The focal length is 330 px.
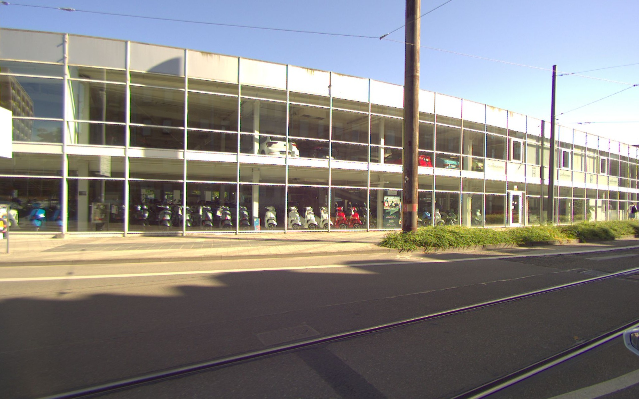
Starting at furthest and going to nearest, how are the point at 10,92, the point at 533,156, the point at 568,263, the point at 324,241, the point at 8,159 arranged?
the point at 533,156 → the point at 10,92 → the point at 8,159 → the point at 324,241 → the point at 568,263

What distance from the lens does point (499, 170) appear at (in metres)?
20.2

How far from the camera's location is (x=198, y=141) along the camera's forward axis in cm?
2499

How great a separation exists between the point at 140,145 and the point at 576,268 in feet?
46.4

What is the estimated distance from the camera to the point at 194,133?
24880 millimetres

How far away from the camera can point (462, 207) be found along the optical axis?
20.3 meters

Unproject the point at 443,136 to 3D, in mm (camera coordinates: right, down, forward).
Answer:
(8965, -4603, 24097)

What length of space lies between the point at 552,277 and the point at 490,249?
4.33 m

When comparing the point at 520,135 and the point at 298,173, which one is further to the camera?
the point at 520,135

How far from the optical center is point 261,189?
89.2 ft

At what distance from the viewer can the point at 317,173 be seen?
16.0 m

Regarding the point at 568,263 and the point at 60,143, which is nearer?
the point at 568,263

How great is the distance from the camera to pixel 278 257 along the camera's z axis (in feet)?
28.8

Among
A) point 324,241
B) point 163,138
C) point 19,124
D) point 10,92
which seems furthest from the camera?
point 163,138

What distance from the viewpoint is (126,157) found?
12485mm

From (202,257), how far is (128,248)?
2.45m

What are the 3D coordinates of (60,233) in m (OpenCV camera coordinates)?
(-9.34, 1.08, 11.73)

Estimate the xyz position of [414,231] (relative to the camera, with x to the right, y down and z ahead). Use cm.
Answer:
(325, 101, 1144)

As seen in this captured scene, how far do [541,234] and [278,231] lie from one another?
36.4 ft

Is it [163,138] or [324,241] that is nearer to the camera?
[324,241]

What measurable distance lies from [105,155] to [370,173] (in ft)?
38.8

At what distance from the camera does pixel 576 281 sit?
20.8 feet

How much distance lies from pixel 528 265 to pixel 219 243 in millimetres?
8547
